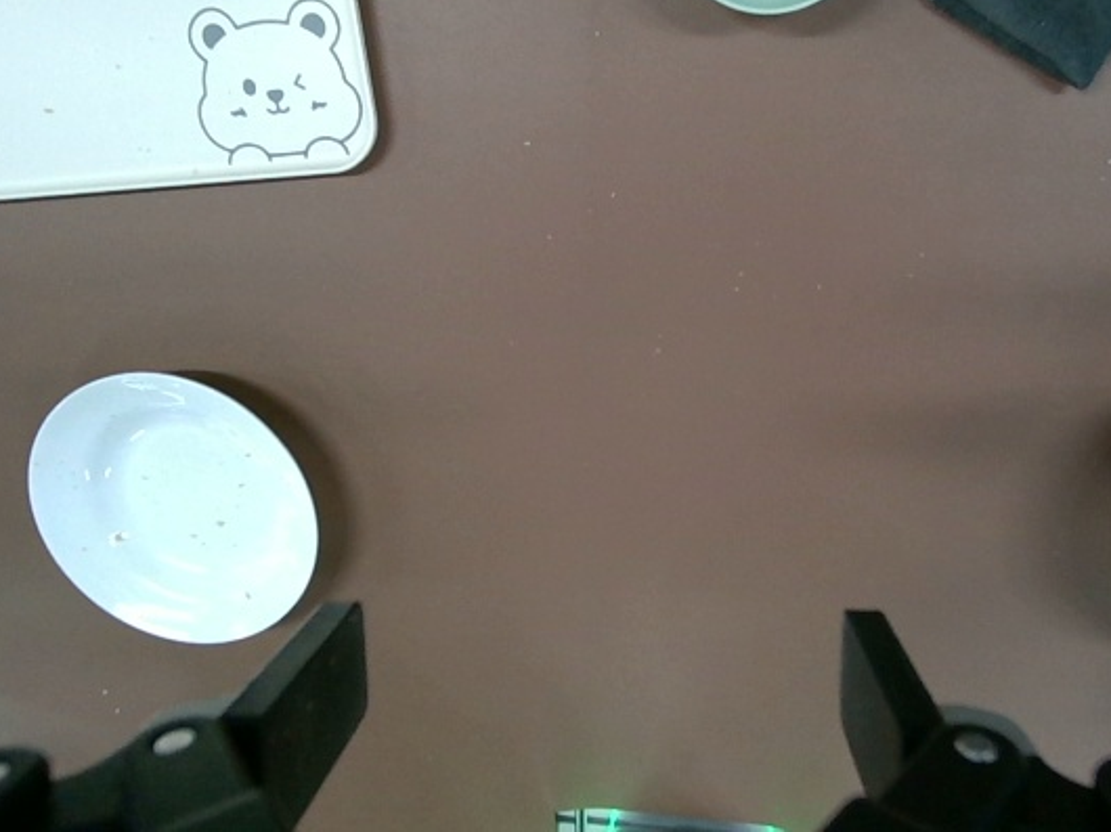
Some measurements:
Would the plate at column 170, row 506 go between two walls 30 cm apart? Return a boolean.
True
